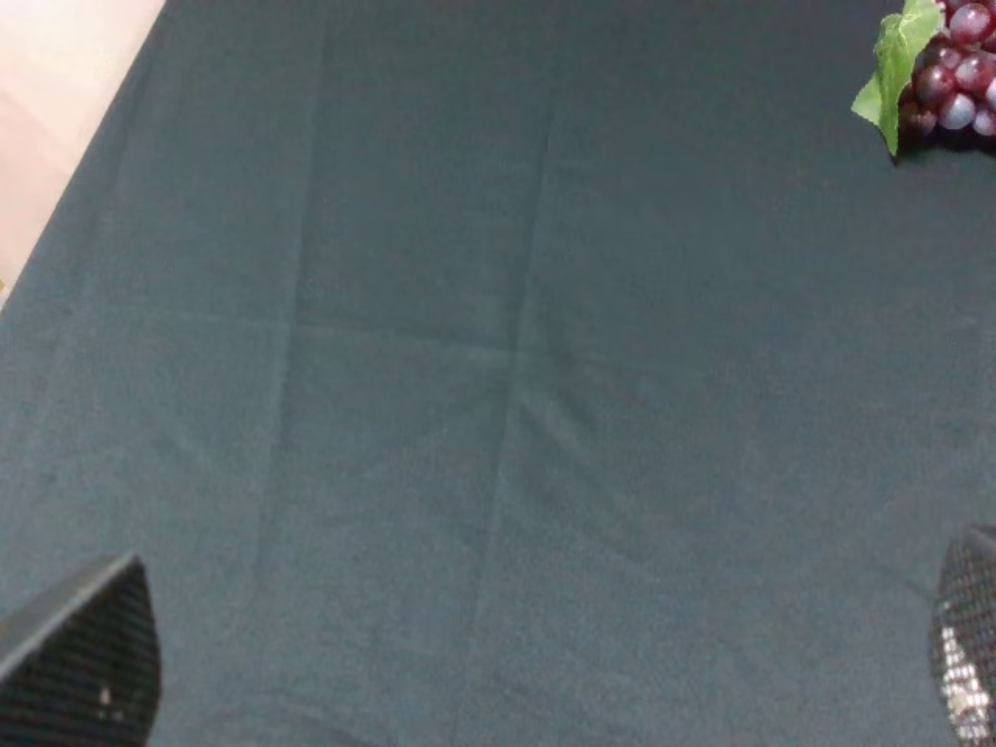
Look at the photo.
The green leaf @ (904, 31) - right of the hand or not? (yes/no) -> yes
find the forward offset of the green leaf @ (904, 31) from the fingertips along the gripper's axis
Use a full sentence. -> Projected onto the approach axis, the distance from the fingertips to the green leaf @ (904, 31) comes to 0.392 m.
